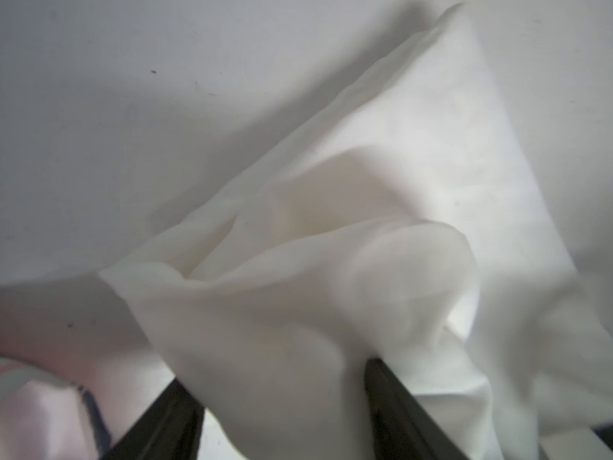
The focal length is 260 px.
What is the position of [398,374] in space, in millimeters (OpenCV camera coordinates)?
(28, 42, 84)

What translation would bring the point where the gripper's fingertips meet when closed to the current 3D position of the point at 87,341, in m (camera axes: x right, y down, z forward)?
(-0.083, -0.006, 0.004)

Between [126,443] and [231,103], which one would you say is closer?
[126,443]

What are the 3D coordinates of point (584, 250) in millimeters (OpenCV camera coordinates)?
(164, 11, 166)

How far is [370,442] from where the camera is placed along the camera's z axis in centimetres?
8.0

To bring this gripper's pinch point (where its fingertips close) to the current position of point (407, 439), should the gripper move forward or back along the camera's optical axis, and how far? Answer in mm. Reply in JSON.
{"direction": "back", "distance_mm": 30}

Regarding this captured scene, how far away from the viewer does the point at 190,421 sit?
79mm

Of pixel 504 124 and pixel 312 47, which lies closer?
pixel 312 47

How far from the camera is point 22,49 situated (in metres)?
0.083

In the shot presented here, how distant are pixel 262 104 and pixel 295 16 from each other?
0.126 feet

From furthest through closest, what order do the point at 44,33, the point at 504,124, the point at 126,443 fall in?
the point at 504,124 > the point at 44,33 > the point at 126,443

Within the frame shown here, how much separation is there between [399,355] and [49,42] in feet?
0.521

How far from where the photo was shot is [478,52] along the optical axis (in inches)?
5.15

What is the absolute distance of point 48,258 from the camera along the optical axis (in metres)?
0.092

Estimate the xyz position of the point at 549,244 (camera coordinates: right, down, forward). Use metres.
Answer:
(0.135, 0.007, 0.154)

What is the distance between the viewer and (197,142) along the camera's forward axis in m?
0.102

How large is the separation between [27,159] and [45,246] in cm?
3.1

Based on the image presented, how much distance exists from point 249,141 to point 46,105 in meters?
0.075

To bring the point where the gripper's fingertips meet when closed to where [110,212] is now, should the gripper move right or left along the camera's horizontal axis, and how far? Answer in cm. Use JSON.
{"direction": "left", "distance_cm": 7.0}

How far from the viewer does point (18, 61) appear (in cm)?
8.3

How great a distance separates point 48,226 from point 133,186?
3.3 cm

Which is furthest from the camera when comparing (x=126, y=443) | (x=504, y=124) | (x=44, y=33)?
(x=504, y=124)

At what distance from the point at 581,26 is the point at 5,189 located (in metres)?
0.288

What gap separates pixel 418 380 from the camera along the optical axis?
88 millimetres

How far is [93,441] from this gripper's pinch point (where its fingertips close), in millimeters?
91

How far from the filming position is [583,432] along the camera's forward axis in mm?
184

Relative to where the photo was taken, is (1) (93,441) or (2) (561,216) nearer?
(1) (93,441)
